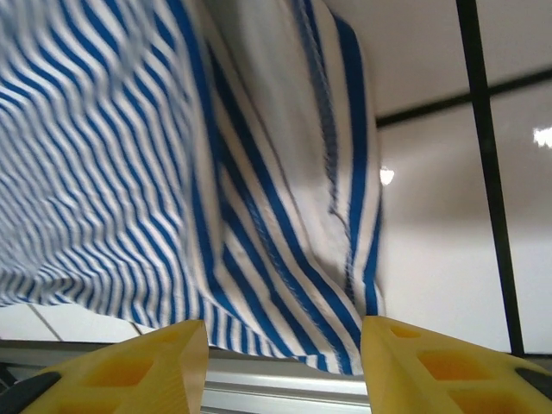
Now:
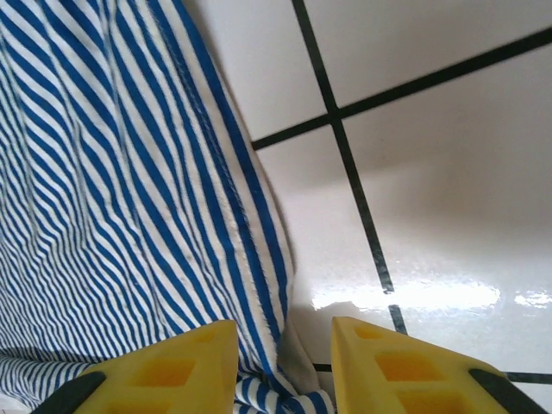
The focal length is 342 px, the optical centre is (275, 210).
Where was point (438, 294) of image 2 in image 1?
out of view
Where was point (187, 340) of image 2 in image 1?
on the gripper
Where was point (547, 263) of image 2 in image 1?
out of view
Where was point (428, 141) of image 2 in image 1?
out of view
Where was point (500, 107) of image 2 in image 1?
out of view
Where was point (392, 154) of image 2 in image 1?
out of view
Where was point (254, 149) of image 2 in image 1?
moved
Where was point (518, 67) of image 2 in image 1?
out of view
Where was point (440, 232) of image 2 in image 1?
out of view
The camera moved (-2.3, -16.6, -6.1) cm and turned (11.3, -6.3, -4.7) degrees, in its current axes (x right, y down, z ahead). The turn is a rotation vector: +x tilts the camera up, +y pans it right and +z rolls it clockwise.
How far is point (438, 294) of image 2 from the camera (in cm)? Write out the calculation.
Same point in image 1: out of view, so can't triangulate
Depth ~ 11.5 cm
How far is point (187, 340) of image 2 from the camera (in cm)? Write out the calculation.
Same point in image 1: it moves with the camera, so can't triangulate
Depth ~ 7.7 cm
